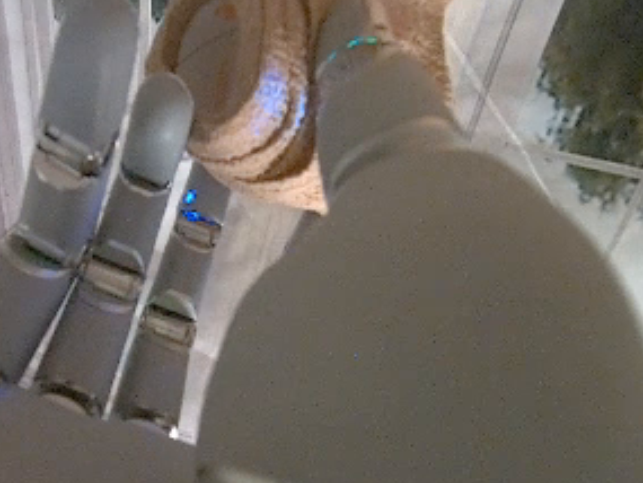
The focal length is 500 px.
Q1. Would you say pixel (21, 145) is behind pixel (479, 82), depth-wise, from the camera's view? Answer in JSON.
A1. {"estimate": true}

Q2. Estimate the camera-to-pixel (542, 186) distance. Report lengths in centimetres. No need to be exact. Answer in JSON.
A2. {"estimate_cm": 39}

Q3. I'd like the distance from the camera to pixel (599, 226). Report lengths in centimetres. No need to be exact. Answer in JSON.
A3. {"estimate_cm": 38}

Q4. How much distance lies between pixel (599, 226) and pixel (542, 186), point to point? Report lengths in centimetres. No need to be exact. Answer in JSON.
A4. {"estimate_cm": 4}

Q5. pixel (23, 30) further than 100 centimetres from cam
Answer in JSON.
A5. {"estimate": false}

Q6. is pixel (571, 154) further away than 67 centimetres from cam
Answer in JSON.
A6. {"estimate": false}

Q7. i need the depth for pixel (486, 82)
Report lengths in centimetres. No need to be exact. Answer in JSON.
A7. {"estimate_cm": 39}

